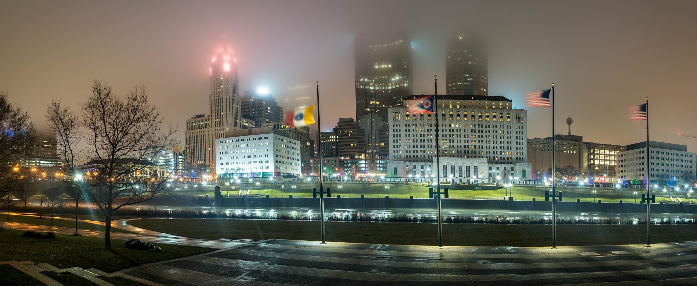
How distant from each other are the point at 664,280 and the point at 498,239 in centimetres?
1293

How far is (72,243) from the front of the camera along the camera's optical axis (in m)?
22.9

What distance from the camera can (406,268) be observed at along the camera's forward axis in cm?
2003

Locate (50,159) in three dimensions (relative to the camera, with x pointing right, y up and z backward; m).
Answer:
(-52.23, -2.95, -73.69)

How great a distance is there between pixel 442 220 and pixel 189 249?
28.8 meters

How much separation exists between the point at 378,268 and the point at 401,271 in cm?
113

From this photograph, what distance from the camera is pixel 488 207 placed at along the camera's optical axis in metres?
64.8

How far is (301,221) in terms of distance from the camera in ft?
141

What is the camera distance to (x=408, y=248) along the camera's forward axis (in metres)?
25.5

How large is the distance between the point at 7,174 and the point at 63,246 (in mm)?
23890

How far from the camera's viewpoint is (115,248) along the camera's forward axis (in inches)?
878

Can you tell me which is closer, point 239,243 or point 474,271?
point 474,271

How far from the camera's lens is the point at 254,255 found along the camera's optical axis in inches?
912

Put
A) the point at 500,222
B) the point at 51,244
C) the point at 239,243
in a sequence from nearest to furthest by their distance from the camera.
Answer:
1. the point at 51,244
2. the point at 239,243
3. the point at 500,222

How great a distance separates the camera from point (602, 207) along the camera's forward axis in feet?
204

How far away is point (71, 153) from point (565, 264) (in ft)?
82.1

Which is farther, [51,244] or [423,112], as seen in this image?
[423,112]

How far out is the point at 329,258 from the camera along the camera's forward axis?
22047 mm

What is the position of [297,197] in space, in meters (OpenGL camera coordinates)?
(-8.37, -9.01, -68.88)

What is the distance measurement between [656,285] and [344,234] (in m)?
20.0

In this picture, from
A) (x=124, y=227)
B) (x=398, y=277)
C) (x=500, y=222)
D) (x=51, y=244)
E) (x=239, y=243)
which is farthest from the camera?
(x=500, y=222)

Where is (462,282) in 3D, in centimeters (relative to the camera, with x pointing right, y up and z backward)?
(475, -586, -1761)

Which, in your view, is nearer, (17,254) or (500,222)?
(17,254)
